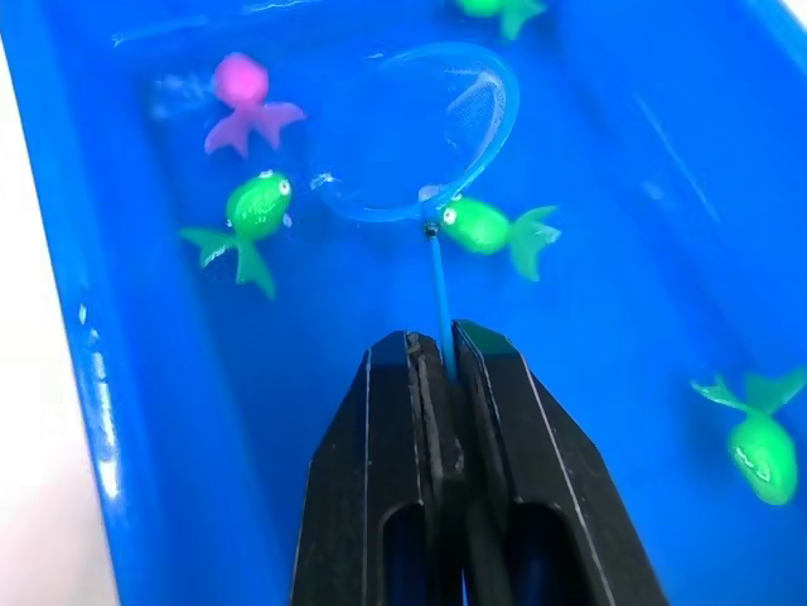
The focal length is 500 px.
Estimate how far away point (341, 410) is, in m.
0.067
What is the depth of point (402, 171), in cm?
15.7
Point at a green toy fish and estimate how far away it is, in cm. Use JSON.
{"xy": [760, 445], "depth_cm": 13.3}
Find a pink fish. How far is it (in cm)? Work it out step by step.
Pixel: (240, 78)
Edge pixels: (207, 151), (269, 84)
Span in the image = sqrt((269 - 207)^2 + (151 - 84)^2) = 91 px
True span ≈ 3.2 cm
Distance = focal length * true span / span in the image = 500 * 3.2 / 91 = 17.6 cm
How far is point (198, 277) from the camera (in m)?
0.151
